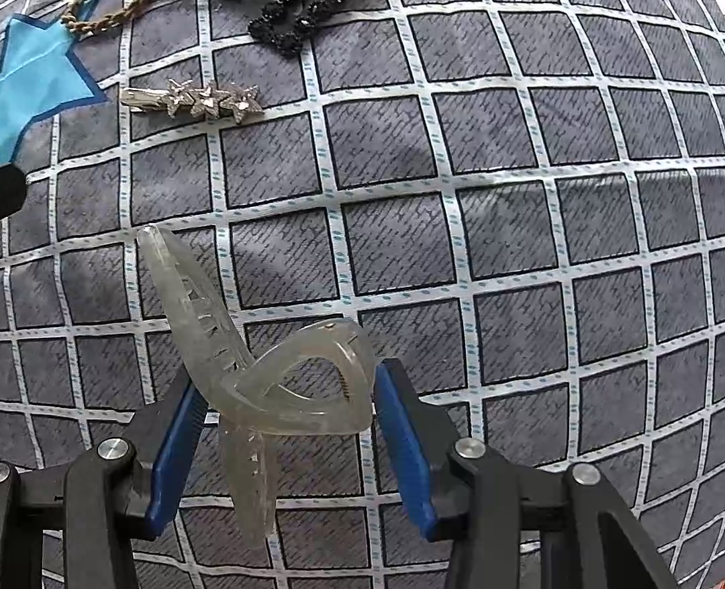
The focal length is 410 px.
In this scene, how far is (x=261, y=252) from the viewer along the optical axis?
151 millimetres

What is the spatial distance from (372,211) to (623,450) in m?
0.155

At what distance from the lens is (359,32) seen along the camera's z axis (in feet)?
0.483

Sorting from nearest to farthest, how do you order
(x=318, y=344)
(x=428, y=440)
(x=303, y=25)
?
(x=428, y=440) < (x=318, y=344) < (x=303, y=25)

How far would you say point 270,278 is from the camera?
0.151m

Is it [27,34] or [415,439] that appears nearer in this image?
[415,439]

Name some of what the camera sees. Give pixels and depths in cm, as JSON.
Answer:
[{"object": "counter", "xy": [503, 223], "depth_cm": 15.0}]

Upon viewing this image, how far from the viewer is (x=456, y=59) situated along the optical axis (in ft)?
0.486

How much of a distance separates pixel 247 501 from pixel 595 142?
0.192 metres

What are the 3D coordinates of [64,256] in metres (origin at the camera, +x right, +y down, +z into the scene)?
(-0.134, -0.016, 0.152)

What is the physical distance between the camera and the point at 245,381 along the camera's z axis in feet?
0.338

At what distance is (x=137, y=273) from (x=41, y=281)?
0.197 feet

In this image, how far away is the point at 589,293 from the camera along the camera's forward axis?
5.86 inches

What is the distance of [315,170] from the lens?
0.149 metres

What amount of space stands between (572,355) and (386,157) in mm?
107

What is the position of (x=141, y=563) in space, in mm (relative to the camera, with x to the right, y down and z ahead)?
(-104, 142, 156)

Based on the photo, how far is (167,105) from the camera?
5.67 inches

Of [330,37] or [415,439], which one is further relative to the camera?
[330,37]
